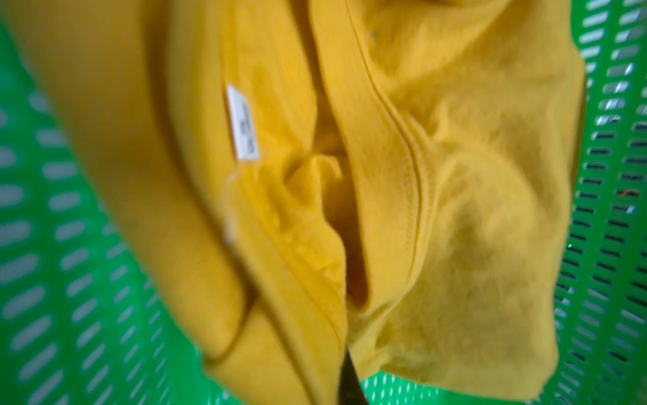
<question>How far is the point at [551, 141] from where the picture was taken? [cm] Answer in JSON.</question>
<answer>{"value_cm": 11.8}</answer>
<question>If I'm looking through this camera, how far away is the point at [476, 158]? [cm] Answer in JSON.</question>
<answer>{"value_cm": 10.8}</answer>
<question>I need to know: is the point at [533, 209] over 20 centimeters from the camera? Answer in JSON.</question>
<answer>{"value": false}</answer>
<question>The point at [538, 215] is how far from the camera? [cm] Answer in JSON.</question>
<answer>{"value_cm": 12.2}</answer>
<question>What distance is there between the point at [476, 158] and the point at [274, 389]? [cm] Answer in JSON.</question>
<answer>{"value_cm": 12.2}</answer>
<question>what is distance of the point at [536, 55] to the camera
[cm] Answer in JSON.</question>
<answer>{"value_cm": 11.2}</answer>
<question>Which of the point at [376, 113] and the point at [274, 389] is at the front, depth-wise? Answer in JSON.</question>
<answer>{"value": "point at [274, 389]"}</answer>
